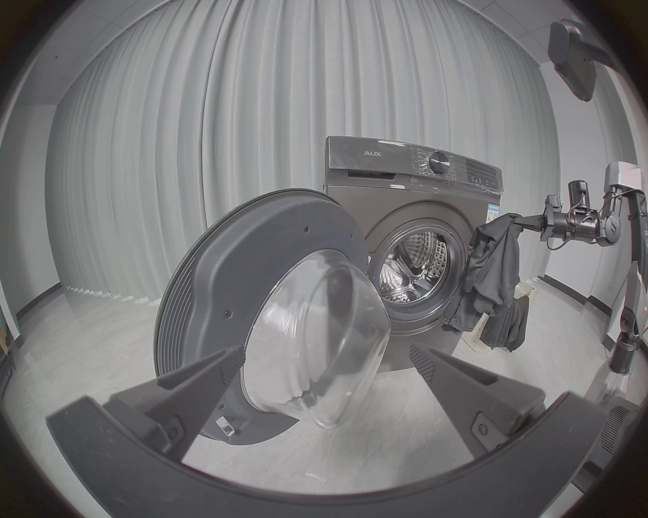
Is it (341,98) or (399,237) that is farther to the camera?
(341,98)

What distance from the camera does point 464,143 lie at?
82.1 cm

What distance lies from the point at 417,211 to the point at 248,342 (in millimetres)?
490

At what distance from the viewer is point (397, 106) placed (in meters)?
0.767

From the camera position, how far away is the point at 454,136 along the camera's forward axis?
2.663ft

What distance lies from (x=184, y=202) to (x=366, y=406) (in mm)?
1362

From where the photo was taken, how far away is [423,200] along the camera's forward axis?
42.3cm

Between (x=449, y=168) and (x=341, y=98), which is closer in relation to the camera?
(x=449, y=168)

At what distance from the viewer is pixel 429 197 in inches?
16.43

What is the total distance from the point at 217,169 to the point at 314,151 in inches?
21.39

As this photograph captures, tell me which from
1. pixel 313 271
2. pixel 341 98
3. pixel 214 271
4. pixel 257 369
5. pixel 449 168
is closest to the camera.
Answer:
pixel 214 271

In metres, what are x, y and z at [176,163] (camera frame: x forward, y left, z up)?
(0.754, 0.860, 0.554)

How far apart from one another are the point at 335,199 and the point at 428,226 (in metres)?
0.279

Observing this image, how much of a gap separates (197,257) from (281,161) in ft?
2.882

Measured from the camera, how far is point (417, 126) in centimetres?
77.5

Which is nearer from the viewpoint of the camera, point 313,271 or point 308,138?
point 313,271

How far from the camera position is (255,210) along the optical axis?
169 mm

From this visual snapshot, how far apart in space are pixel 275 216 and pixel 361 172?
1.024 ft

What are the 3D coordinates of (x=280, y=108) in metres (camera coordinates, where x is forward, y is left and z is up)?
(0.730, 0.225, 0.788)

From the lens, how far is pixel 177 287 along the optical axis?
0.121 metres

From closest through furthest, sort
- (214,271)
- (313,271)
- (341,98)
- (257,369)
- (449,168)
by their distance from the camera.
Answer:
(214,271) < (257,369) < (313,271) < (449,168) < (341,98)

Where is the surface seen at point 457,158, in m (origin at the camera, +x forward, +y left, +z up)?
(0.385, -0.386, 0.287)

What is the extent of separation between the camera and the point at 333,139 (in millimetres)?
376
